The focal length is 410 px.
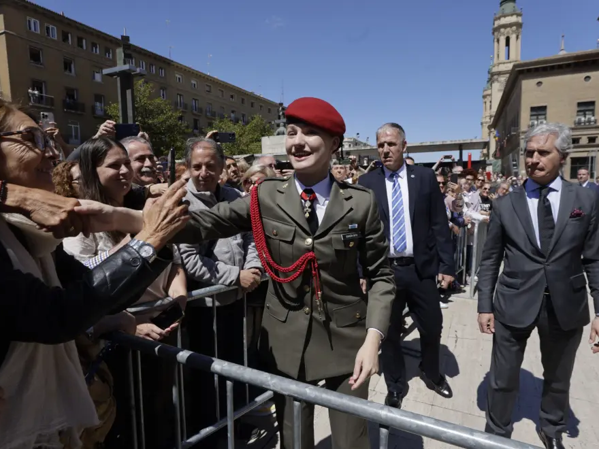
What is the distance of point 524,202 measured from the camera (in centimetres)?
268

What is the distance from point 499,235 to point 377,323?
4.96 ft

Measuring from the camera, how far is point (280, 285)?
6.68 ft

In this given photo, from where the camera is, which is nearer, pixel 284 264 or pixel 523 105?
pixel 284 264

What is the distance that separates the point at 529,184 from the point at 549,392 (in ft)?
4.66

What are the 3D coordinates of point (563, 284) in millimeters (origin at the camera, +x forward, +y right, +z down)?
(2552, 1654, 372)

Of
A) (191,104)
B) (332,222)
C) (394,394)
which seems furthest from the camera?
(191,104)

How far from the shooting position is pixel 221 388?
3.01 meters

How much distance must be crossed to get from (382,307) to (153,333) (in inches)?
48.0

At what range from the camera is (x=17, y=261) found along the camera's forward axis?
4.01ft

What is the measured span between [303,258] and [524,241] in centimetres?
164

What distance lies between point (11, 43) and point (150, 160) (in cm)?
3459

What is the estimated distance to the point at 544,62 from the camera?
1878 inches

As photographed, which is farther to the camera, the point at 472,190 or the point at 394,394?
the point at 472,190

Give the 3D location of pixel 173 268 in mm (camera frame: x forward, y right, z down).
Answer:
(2508, -778, 270)

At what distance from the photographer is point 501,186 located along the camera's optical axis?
1109 centimetres

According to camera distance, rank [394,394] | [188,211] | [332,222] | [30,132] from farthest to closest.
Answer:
[394,394]
[332,222]
[188,211]
[30,132]

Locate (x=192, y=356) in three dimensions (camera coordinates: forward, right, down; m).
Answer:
(1.59, -0.42, 0.52)

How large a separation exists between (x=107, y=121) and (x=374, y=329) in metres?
3.16

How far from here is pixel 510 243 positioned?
108 inches

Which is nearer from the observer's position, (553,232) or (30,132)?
(30,132)

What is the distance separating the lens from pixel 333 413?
1.97 meters

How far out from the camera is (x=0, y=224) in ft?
4.01
